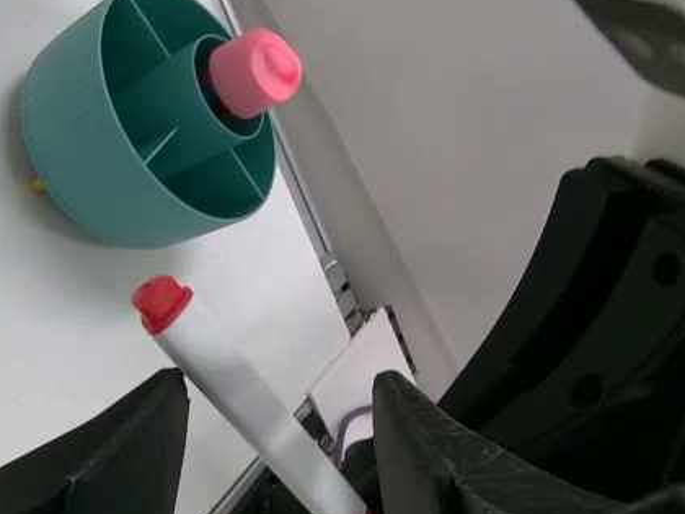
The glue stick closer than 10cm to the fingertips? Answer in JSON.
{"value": false}

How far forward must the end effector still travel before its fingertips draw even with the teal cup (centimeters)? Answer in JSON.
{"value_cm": 23.9}

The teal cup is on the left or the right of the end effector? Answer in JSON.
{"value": "left"}

